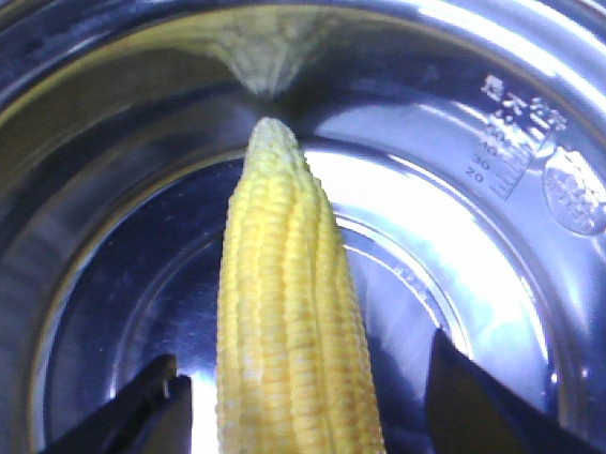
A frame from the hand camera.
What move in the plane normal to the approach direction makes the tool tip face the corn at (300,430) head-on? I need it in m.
Left 0.002 meters / down 0.003 meters
